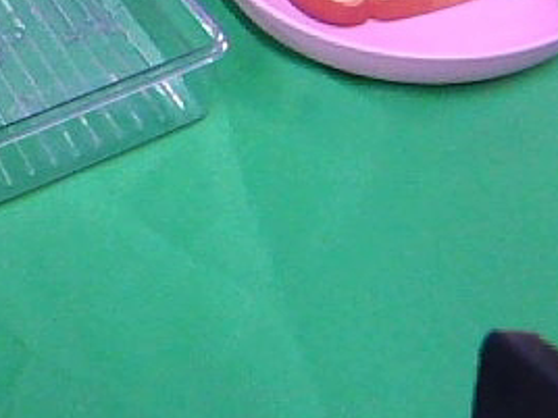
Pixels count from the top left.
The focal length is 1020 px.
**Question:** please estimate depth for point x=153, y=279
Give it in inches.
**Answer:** The depth is 16.4 inches.

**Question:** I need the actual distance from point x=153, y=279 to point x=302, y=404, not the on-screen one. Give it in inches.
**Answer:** That's roughly 3.1 inches.

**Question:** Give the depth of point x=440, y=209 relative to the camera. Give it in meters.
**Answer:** Close to 0.450 meters.

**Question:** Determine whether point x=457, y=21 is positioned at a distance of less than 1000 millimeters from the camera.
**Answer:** yes

